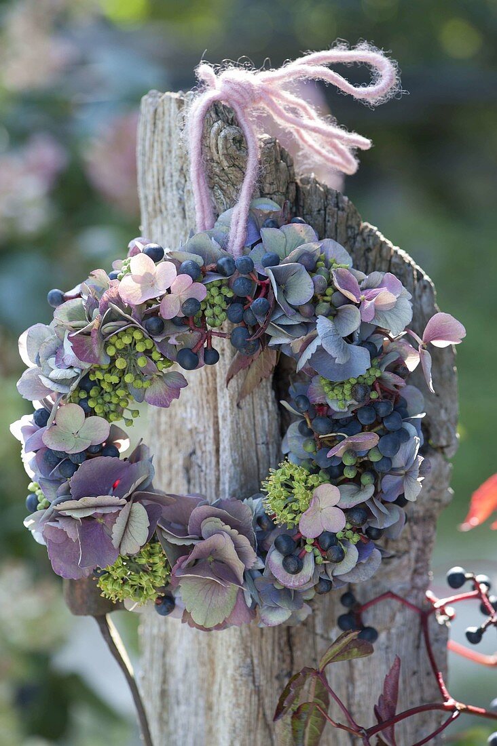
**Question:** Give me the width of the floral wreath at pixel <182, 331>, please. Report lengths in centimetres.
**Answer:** roughly 16.8 centimetres

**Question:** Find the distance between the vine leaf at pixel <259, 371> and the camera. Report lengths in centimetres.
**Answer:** roughly 49.1 centimetres

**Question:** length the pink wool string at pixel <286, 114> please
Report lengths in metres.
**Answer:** roughly 0.097 metres

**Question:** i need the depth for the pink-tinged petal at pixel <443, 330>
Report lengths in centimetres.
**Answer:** roughly 46.7 centimetres

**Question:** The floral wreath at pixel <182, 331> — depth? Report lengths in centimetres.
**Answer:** roughly 46.5 centimetres

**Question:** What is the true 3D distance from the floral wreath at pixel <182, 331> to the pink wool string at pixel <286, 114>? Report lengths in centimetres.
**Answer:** roughly 11.0 centimetres

